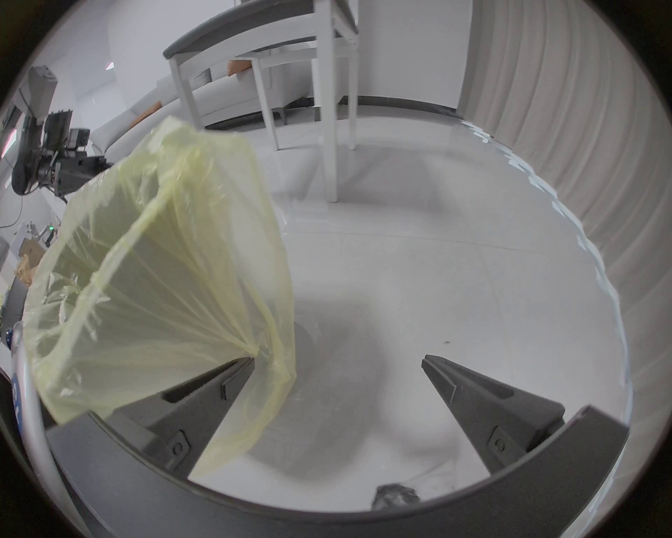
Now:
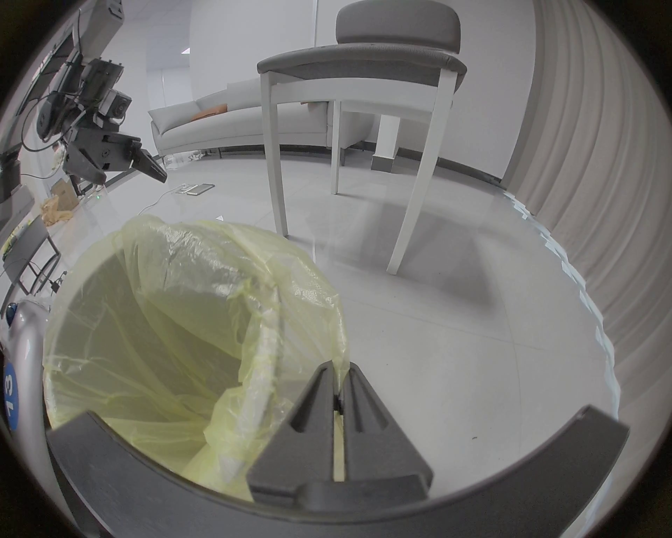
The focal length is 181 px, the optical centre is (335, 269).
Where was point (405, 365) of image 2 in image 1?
[352, 277]
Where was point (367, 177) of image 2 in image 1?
[309, 128]
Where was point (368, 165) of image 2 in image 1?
[311, 118]
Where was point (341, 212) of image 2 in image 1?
[282, 163]
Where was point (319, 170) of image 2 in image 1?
[260, 134]
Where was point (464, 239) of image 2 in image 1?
[412, 160]
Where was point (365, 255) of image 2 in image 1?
[306, 191]
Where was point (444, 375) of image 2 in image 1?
[398, 280]
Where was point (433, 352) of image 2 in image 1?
[382, 260]
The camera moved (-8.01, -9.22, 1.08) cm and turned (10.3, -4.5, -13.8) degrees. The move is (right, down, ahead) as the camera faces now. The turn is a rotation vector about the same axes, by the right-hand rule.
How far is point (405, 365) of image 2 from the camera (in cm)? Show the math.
In image 1: (352, 277)
Lens distortion: too large to triangulate
Depth by eye ~ 28.4 cm
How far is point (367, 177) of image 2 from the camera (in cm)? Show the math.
In image 1: (309, 128)
Lens distortion: too large to triangulate
Depth by eye ~ 97.1 cm
